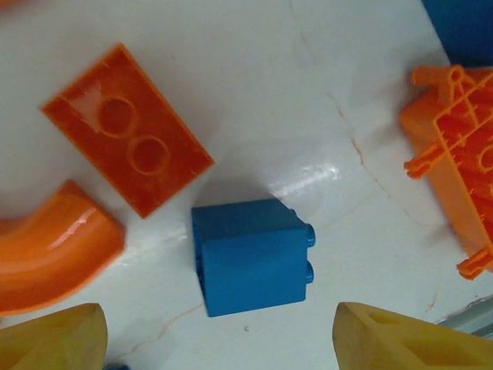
Reading across the image the way English is read, which one comes later, the blue studded plastic brick near (251, 245) or the orange brick near (113, 114)?
[A] the orange brick [B] the blue studded plastic brick
B

If a level laser beam moves upward across the image from its bottom, which of the orange brick near (113, 114) or the blue studded plastic brick near (251, 245) does it cross first?
[A] the blue studded plastic brick [B] the orange brick
A

Moving the orange brick near (113, 114) the least distance sideways to touch a side border, which border, left or right, would it touch?
[A] left [B] right
A

If this image were a map with north pointing down, which of the orange brick near (113, 114) or the blue studded plastic brick near (251, 245) would lie further north?
[A] the blue studded plastic brick [B] the orange brick
A

